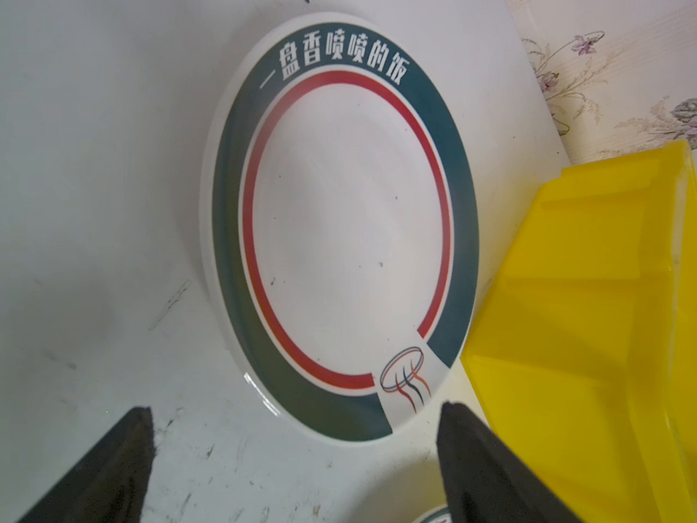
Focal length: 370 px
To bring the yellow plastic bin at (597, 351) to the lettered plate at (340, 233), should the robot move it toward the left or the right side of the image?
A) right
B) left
B) left
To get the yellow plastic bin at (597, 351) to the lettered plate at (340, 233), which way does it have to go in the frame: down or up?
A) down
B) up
B) up
